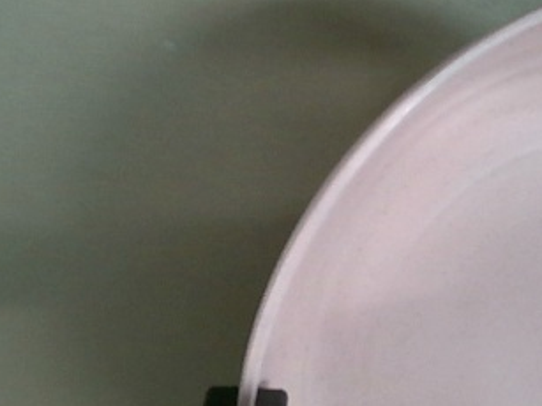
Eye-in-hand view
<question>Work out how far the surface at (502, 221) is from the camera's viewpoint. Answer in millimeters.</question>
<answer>157</answer>
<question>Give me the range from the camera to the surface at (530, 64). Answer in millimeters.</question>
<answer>142</answer>
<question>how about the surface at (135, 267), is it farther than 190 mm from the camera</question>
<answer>yep</answer>
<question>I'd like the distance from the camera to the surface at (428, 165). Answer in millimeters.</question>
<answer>147</answer>
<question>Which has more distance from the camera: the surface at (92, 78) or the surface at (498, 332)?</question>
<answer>surface at (92, 78)</answer>
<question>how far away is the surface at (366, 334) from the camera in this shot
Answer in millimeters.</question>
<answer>158</answer>
